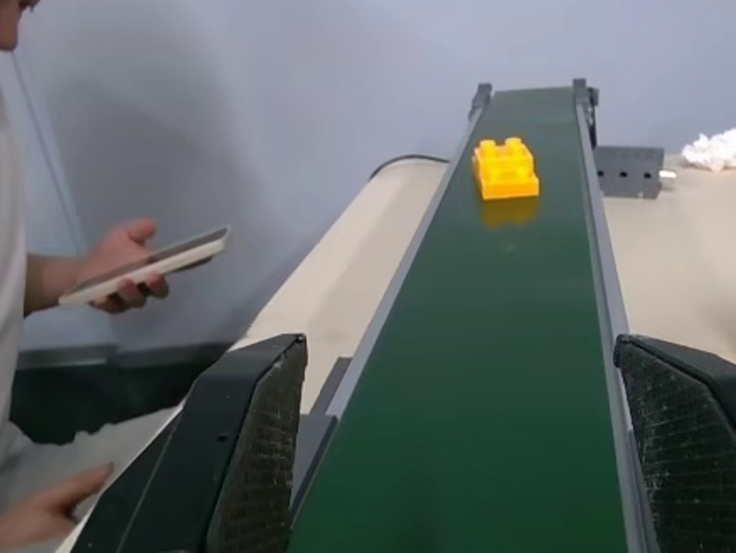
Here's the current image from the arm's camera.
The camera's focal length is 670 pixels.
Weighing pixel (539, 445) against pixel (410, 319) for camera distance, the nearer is pixel (539, 445).
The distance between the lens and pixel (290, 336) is 10.7 cm.
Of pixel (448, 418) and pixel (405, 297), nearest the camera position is pixel (448, 418).
